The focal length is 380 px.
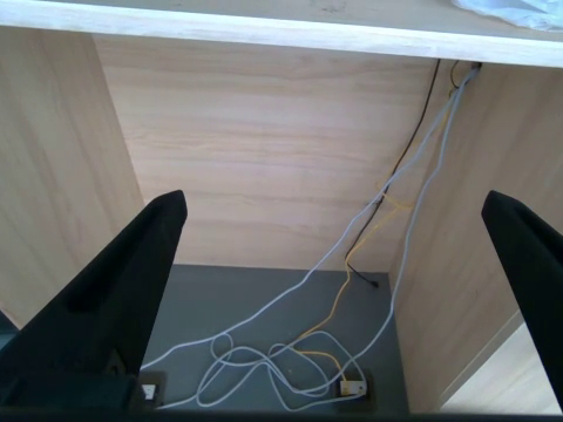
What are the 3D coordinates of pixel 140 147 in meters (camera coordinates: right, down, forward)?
(-0.335, -0.152, 0.964)

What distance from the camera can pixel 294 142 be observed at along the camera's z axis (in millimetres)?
927

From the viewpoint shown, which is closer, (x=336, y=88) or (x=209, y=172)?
(x=336, y=88)

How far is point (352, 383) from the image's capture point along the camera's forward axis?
103.2cm

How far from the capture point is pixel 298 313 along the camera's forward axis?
1.171 m

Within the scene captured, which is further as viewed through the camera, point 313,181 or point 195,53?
point 313,181

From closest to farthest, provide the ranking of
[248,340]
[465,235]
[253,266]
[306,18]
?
[306,18] < [465,235] < [248,340] < [253,266]

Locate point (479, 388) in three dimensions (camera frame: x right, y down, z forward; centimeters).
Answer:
(39.0, 35.0, 73.0)

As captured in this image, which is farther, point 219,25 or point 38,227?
point 38,227

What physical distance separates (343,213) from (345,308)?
306mm

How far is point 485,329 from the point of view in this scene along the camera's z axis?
2.153 feet

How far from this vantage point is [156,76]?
83.5cm

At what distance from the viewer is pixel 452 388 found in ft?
2.525

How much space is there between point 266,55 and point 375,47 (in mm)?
588

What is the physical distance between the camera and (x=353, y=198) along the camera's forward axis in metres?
1.042

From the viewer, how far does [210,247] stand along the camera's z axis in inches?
48.44

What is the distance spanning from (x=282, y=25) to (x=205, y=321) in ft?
3.406

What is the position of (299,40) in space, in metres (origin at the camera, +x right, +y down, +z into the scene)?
(0.012, -0.108, 0.249)

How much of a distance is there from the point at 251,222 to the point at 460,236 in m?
0.579

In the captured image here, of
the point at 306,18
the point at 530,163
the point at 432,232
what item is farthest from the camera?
the point at 432,232

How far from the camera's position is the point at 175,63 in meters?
0.811

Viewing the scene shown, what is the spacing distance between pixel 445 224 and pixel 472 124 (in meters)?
0.224

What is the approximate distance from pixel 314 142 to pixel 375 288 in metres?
0.552
